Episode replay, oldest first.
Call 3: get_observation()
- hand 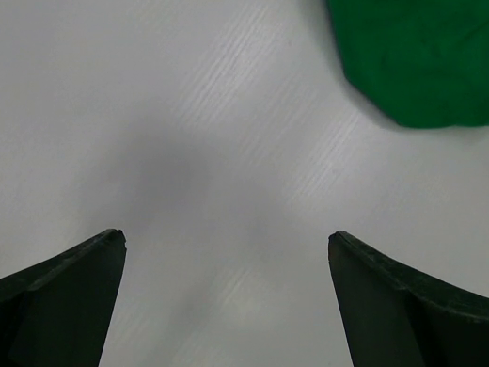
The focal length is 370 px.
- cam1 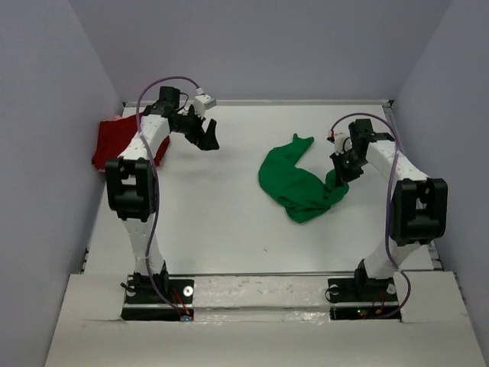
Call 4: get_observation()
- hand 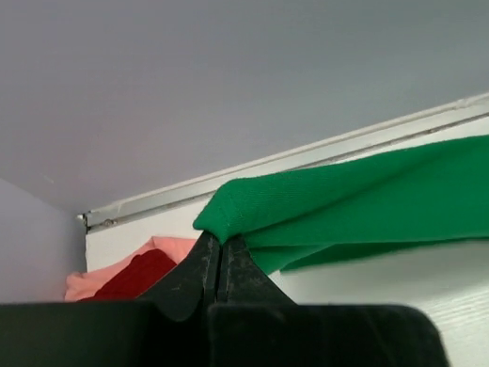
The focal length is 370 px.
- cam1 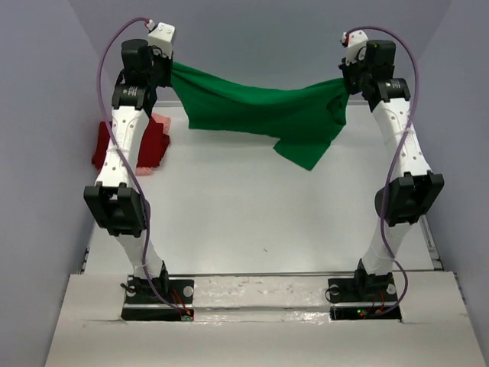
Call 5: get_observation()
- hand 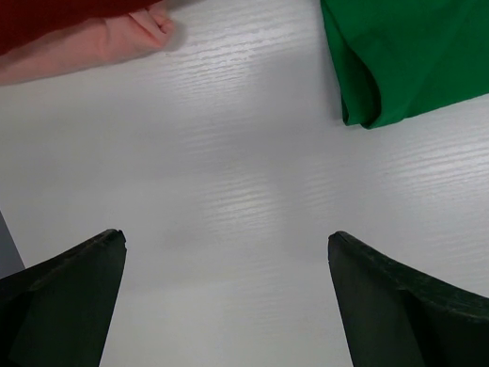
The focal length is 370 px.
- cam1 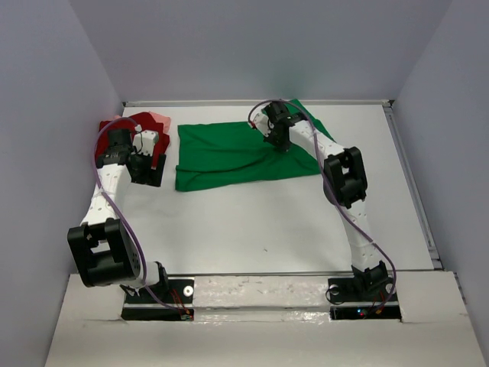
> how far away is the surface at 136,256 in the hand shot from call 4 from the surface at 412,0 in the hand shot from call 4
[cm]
42.7 centimetres
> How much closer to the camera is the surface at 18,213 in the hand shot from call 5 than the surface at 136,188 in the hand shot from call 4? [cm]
29.2 centimetres
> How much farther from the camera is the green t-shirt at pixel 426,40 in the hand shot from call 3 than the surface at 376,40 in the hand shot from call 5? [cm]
8.9 centimetres
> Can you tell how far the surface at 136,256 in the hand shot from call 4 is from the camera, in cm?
48.3 centimetres
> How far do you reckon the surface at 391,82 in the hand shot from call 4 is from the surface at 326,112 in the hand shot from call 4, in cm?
8.7 centimetres
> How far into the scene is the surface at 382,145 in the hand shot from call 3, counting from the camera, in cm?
31.6 centimetres
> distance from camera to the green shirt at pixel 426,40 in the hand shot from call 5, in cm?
20.1 centimetres
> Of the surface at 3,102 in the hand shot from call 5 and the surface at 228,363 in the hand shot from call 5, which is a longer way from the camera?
the surface at 228,363 in the hand shot from call 5
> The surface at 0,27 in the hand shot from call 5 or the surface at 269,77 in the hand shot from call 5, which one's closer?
the surface at 0,27 in the hand shot from call 5
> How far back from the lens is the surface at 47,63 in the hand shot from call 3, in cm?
24.9 centimetres
